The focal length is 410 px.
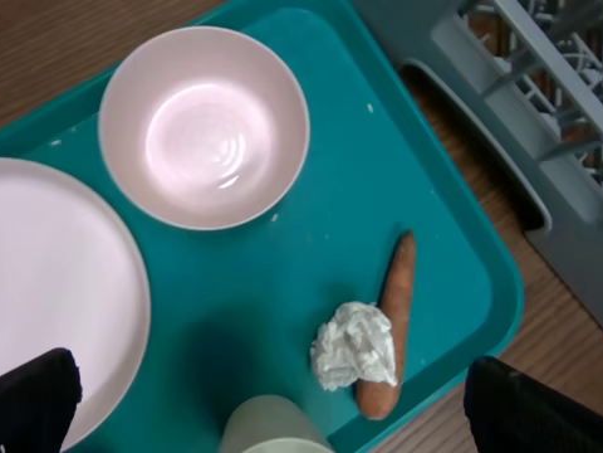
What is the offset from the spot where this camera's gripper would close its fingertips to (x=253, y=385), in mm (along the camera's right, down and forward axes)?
(-26, 74, 180)

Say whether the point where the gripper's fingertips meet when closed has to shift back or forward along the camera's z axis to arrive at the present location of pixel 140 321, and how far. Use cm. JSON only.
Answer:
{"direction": "forward", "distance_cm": 15.7}

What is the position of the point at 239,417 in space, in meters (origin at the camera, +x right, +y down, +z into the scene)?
(-0.038, 0.116, 0.246)

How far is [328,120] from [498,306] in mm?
183

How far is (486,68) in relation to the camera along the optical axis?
0.249 metres

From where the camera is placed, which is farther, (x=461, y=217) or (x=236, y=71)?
(x=461, y=217)

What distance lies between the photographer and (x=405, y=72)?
0.298m

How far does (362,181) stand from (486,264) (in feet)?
0.362

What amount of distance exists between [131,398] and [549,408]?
0.848ft

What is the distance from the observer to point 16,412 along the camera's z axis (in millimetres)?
69

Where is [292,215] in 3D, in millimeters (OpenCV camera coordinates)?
(-7, -7, 285)

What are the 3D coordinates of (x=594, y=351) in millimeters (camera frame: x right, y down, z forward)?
(223, 95, 323)

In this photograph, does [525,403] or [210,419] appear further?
[210,419]

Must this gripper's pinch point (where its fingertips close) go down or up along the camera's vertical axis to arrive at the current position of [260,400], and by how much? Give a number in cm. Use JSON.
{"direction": "down", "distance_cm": 8.0}

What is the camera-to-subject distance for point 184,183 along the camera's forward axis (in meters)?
0.268

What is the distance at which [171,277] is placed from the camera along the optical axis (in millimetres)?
270

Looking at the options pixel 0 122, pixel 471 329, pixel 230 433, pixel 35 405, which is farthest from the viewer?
pixel 471 329

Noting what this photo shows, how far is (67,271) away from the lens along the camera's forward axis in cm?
25.4

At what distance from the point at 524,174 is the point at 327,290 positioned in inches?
5.91

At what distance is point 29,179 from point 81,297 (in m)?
0.081

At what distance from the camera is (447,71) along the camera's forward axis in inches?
10.39

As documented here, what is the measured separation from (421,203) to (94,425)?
0.854 feet

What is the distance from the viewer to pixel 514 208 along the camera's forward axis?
0.318m

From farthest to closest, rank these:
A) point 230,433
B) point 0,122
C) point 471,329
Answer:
point 471,329, point 0,122, point 230,433

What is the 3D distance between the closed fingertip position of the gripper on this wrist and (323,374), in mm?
182

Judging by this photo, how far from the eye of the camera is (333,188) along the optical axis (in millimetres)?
291
